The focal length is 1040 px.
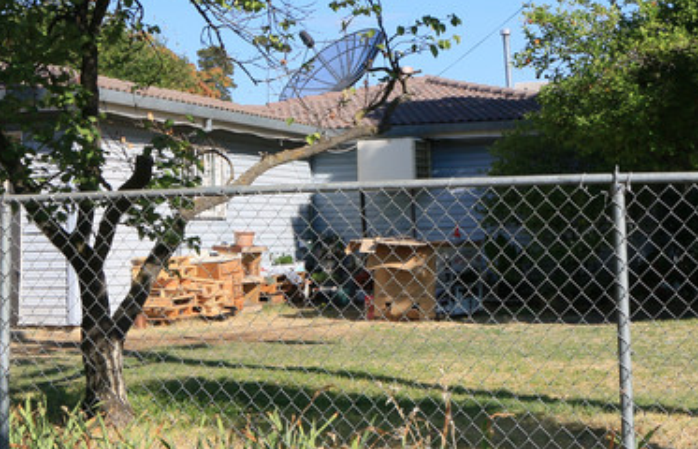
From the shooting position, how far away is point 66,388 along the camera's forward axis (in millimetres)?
9006

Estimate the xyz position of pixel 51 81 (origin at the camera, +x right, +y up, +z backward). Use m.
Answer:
(-2.05, 0.98, -7.08)

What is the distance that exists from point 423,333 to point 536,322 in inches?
74.1

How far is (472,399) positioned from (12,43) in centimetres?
437

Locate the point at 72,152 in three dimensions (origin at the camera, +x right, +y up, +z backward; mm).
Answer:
(-1741, 453, -6492)

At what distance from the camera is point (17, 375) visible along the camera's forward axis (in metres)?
9.88

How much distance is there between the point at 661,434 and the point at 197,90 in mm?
33874

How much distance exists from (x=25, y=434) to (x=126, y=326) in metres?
1.65

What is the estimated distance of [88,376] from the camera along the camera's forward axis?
7108 millimetres

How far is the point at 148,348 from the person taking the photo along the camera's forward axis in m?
11.7

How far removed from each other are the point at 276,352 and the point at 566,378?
130 inches

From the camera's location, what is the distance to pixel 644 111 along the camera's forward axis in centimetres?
1324

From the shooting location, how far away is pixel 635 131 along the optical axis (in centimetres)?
1341

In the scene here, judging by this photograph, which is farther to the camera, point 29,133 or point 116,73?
point 116,73

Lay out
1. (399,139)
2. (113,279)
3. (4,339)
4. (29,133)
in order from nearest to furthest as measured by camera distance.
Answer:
(4,339)
(29,133)
(113,279)
(399,139)

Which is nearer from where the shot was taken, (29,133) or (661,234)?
(29,133)

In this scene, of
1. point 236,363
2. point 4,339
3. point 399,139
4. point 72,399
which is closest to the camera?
point 4,339

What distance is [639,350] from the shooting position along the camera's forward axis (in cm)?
1082

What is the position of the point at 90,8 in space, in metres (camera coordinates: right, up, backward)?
(-2.20, 1.84, -8.76)

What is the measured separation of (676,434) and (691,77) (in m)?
7.31

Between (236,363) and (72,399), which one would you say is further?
(236,363)

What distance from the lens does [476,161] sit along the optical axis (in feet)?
65.7

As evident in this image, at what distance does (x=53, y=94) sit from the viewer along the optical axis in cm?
675
